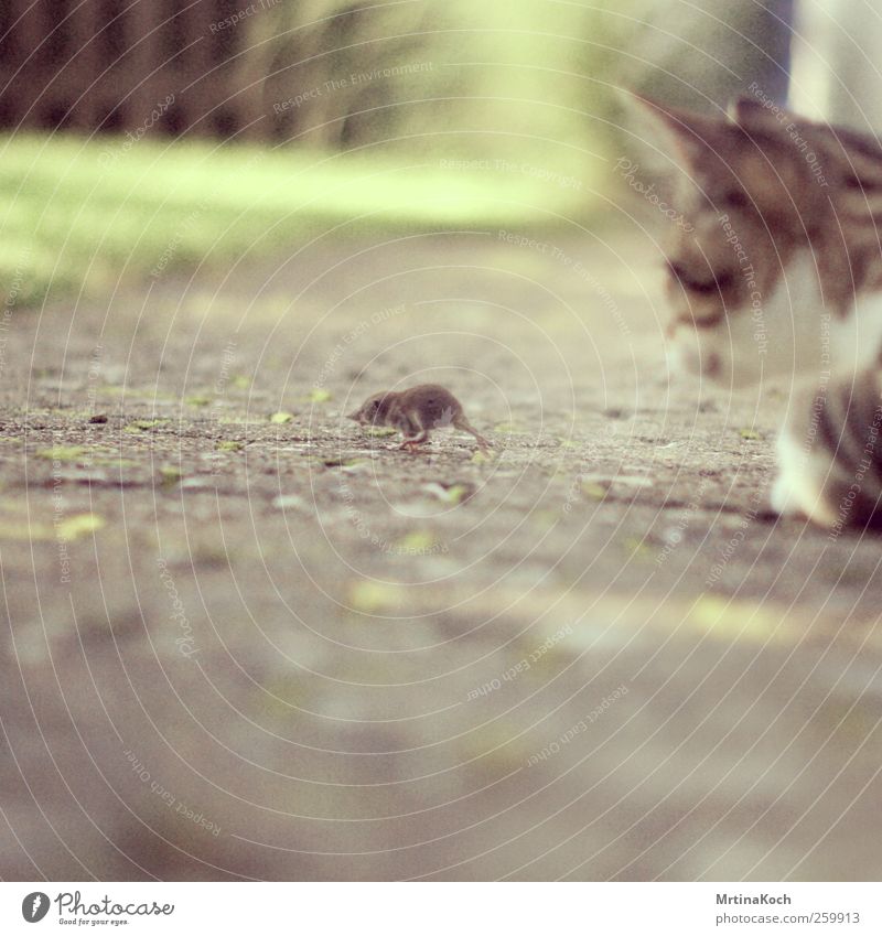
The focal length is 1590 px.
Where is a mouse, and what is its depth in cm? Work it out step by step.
Location: (416, 413)
Edges: (348, 413), (488, 442)
Apparent span = √((488 − 348)² + (442 − 413)²) = 143 px
Actual span ≈ 6.5 cm
Distance from the camera = focal length × actual span / apparent span = 1590 × 6.5 / 143 = 72.3 cm
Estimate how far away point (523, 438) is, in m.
0.726
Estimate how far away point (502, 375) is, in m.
0.735
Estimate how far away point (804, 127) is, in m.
0.701
